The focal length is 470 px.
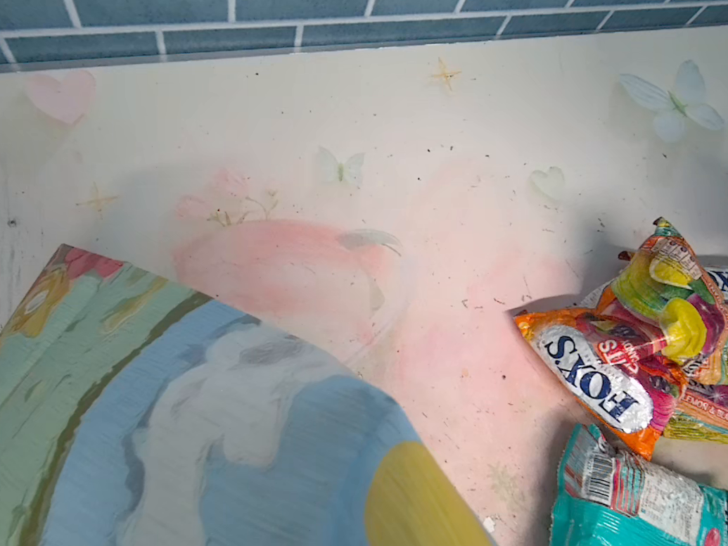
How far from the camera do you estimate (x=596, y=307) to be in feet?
1.30

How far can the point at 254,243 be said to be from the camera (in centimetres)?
37.3

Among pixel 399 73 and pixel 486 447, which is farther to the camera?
pixel 399 73

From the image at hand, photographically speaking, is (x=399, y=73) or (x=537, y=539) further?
(x=399, y=73)

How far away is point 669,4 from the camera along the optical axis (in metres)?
0.59

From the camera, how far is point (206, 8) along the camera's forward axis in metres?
0.42

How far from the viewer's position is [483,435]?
363 mm

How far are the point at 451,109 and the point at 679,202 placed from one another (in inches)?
9.36

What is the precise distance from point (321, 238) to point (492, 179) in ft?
0.56

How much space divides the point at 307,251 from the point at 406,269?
83 millimetres

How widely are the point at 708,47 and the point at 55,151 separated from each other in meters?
0.67

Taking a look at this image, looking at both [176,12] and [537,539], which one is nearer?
[537,539]

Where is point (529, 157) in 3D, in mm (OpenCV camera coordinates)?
(151, -96, 473)

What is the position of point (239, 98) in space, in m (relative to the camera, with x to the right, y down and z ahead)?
(-0.110, -0.137, 0.418)

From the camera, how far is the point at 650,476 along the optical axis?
338 millimetres

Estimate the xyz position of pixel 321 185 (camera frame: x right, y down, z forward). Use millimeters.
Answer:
(-38, -65, 407)

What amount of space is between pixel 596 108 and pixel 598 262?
15.8 centimetres

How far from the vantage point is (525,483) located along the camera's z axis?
357mm

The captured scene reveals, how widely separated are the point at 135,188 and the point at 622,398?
1.299 feet

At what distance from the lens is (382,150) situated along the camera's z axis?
1.425ft

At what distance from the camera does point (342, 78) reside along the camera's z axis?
0.45 metres

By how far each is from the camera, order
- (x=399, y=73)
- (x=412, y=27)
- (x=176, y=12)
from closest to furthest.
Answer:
1. (x=176, y=12)
2. (x=399, y=73)
3. (x=412, y=27)

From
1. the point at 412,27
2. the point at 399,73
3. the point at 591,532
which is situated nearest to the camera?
the point at 591,532
